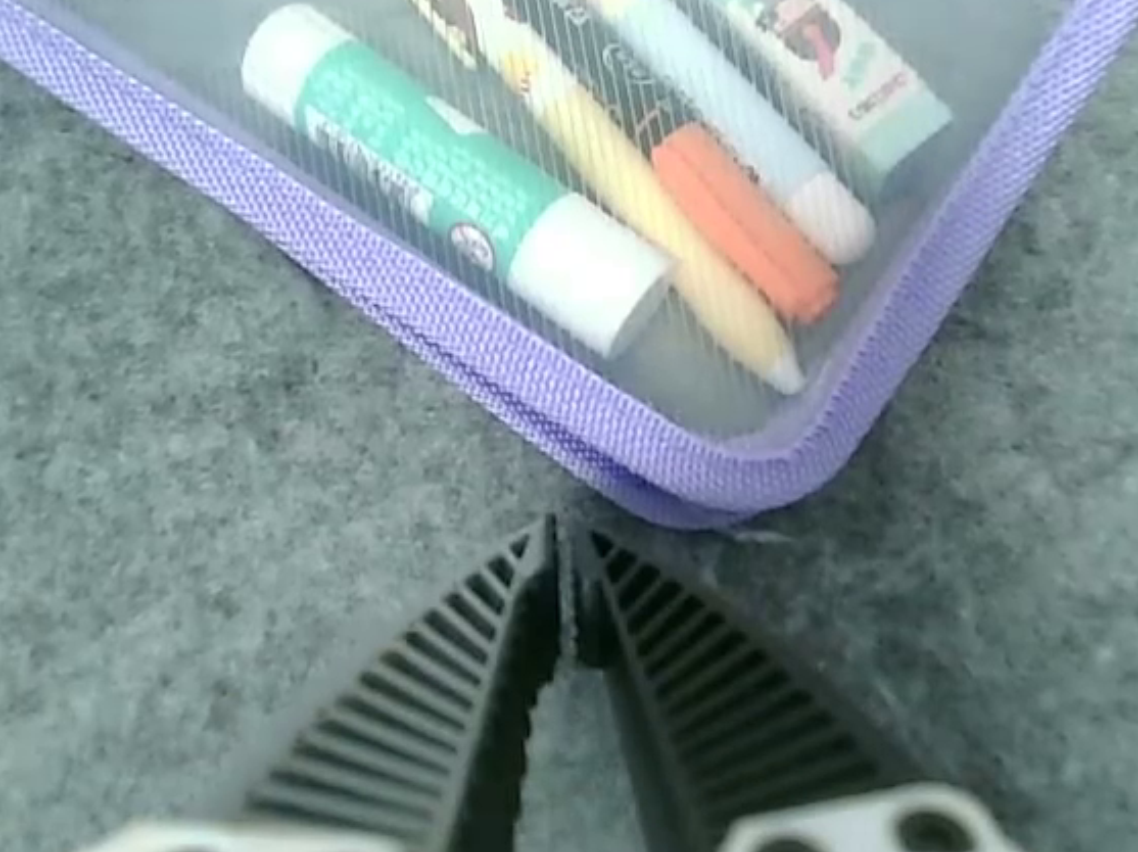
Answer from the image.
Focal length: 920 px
For the green glue stick, the width is 2.0 centimetres.
At its longest, the green glue stick measures roughly 8.4 centimetres.
The distance from the camera to the yellow pen comes out to 16.9 centimetres.
A straight line from the yellow pen at column 658, row 233 to the orange-capped marker at column 750, row 219 would be 1.7 centimetres long.
